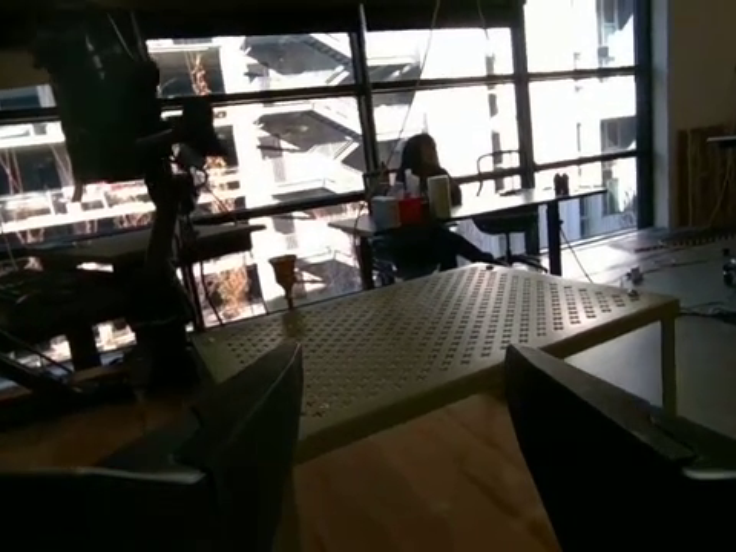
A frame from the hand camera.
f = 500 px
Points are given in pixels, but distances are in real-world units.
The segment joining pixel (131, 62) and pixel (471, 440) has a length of 544 mm.
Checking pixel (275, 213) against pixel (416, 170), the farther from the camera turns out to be pixel (275, 213).
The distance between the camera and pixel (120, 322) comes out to 1080 mm.
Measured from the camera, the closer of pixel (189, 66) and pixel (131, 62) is pixel (131, 62).
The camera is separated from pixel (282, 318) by 450 mm.
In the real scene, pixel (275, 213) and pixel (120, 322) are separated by 2258 mm, point to point.
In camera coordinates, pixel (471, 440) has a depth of 489 mm.
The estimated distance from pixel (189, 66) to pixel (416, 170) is 1595 mm.
